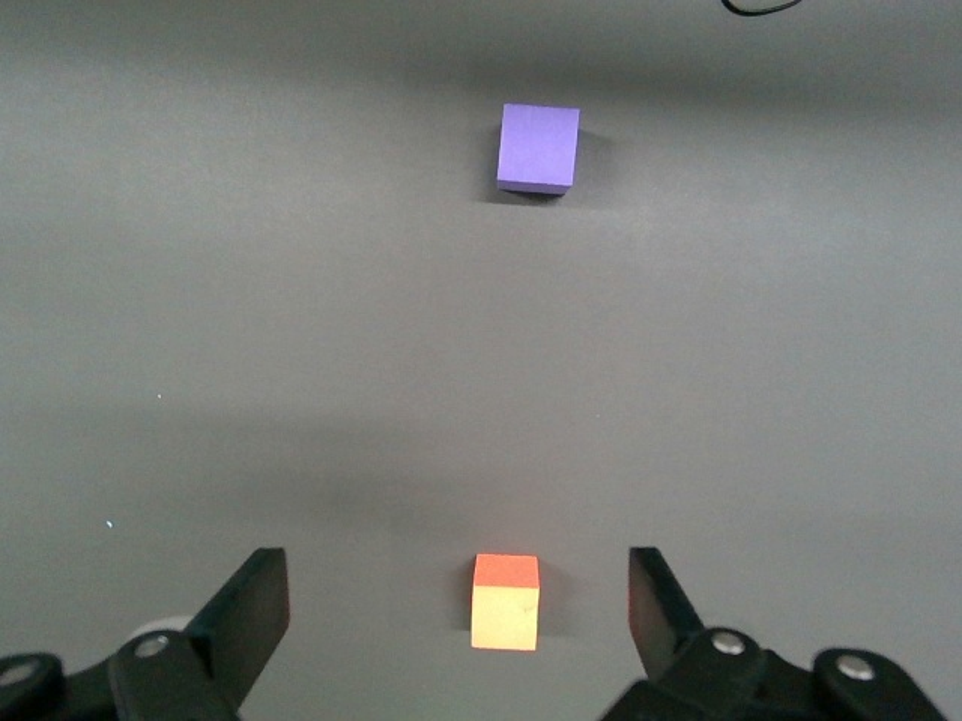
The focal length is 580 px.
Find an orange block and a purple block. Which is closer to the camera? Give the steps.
Orange block: at (507, 601), depth ≈ 52.7 cm
Purple block: at (540, 146), depth ≈ 46.4 cm
Comparison: 46.4 < 52.7
Closer to the camera: purple block
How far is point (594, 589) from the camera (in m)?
0.585
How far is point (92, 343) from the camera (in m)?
0.567
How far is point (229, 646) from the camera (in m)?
0.121
